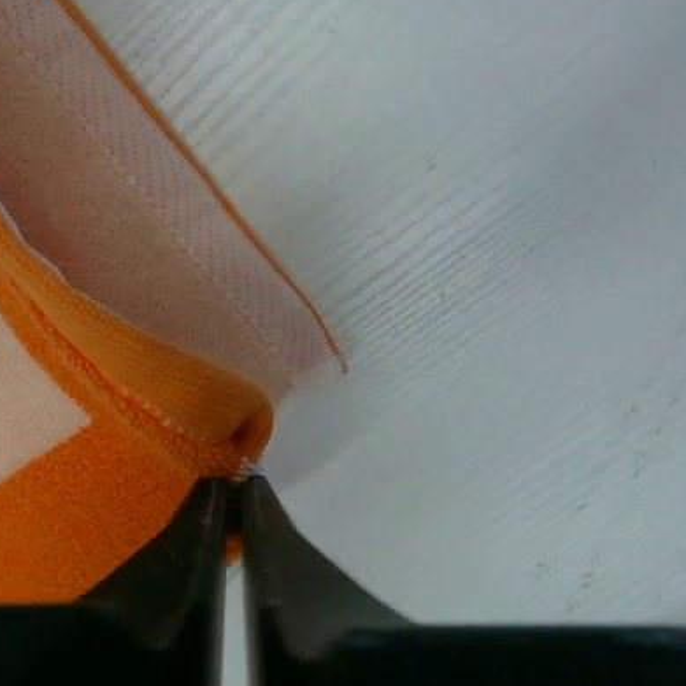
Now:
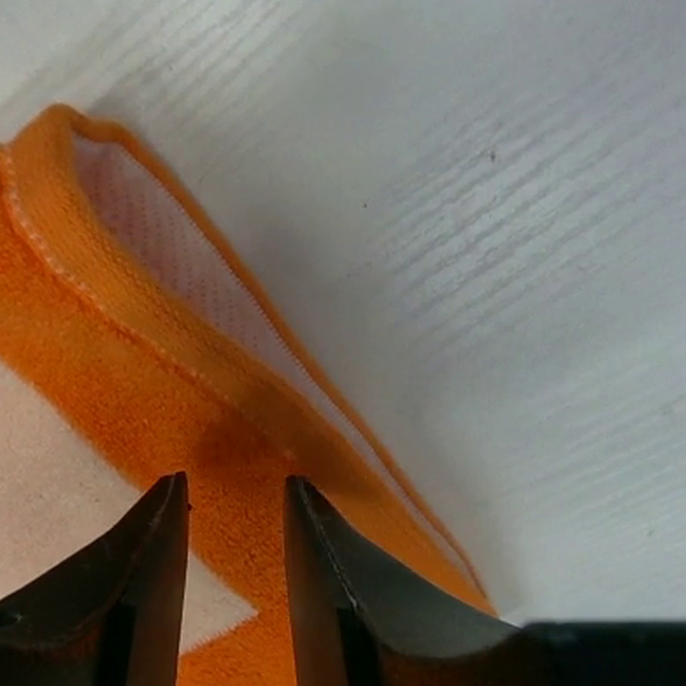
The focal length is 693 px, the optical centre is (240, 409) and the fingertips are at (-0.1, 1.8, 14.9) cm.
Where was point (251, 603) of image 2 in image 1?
[81, 407]
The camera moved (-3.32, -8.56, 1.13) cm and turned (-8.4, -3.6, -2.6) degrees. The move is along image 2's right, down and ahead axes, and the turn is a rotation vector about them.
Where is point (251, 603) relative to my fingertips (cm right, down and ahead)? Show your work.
Match in image 1: (81, 407)
Lens distortion: small
Without the rotation = (81, 407) rotated by (8.4, 3.6, 2.6) degrees = (127, 299)
Disparity in y = 299 − 603 = -304 px
Pixels from centre = 299 − 409 = -110 px
Depth = (focal length × move down − pixels from centre × move ahead) / disparity = (693 × (-8.56) − (-110) × 1.13) / (-304) = (-5932.08 − (-124.3)) / (-304) = -5807.78 / (-304) = 19.1 cm
Right of the camera = (x − centre x) × depth / focal length = (251 − 240) × 19.1 / 693 = 0.3 cm
Down from the camera = (y − centre y) × depth / focal length = (603 − 409) × 19.1 / 693 = 5.3 cm
Offset = (right, down, depth) − fingertips = (0.3, 5.3, 19.1) − (-0.1, 1.8, 14.9) = (0.4, 3.5, 4.2) cm
Between the fingers? no
